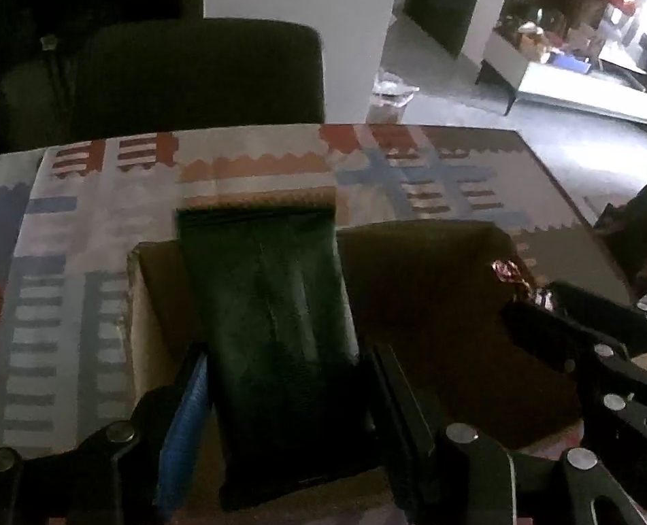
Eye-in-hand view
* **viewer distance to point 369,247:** 252 mm
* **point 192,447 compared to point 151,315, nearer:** Point 192,447
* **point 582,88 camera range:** 2068 mm
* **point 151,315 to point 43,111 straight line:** 1436 mm
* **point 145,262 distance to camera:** 214 mm
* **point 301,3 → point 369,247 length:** 1145 mm
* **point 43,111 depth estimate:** 1190 mm
